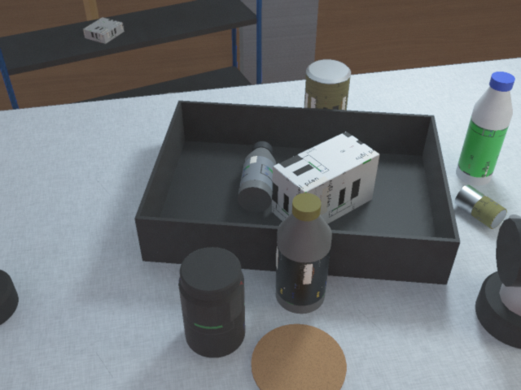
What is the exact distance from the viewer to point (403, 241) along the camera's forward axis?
0.698m

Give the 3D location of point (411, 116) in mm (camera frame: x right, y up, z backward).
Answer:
(221, 115, -883)

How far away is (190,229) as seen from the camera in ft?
2.362

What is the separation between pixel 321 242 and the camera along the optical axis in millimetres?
640

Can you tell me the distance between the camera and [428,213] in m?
0.831

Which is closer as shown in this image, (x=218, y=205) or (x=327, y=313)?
(x=327, y=313)

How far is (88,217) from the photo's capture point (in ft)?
2.713

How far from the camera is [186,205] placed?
2.758ft

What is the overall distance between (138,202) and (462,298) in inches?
17.60

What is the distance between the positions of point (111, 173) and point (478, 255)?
0.527 metres

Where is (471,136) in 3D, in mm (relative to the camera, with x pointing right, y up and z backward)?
(294, 82, -840)

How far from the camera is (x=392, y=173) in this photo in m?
0.896

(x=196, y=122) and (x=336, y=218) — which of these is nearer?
(x=336, y=218)

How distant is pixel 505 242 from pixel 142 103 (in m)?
0.646

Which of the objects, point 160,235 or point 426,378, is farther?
point 160,235

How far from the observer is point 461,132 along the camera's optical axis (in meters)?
0.981

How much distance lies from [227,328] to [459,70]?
0.747 meters
